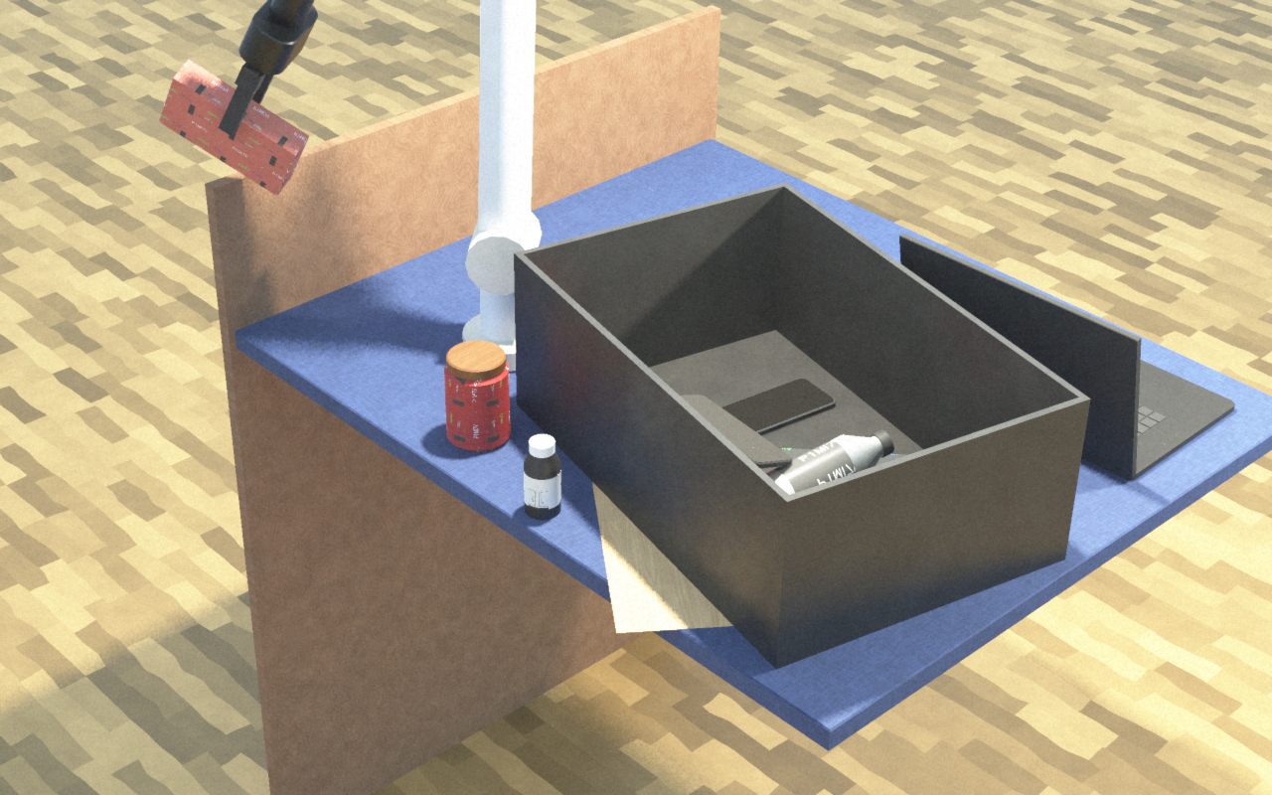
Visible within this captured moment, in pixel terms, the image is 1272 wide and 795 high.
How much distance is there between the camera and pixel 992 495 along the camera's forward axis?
2.272 metres

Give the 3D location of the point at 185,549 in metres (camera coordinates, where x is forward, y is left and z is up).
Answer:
(3.965, 0.860, -0.289)

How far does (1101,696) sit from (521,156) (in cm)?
164.8

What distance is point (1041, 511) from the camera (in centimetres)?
233.2

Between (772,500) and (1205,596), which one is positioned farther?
(1205,596)

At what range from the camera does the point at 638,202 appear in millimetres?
3140

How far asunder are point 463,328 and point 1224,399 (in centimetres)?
99.3

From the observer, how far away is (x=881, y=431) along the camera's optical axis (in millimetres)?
2441

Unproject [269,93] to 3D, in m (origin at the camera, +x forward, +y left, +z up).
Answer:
(5.724, 1.008, 0.836)

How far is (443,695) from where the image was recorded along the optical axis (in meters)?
3.436

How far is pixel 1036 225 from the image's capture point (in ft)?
16.856

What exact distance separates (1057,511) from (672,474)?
0.439 metres

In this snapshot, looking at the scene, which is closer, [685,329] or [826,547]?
[826,547]

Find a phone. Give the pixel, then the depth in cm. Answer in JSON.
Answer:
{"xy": [739, 433], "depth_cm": 240.2}

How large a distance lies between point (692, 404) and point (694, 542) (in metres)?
0.191

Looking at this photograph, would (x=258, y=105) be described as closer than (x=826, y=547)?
No

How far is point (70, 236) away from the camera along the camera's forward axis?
5.015 metres

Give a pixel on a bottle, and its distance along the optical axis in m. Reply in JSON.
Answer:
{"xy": [542, 479], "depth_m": 2.417}

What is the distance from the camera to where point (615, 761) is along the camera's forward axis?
11.432 feet
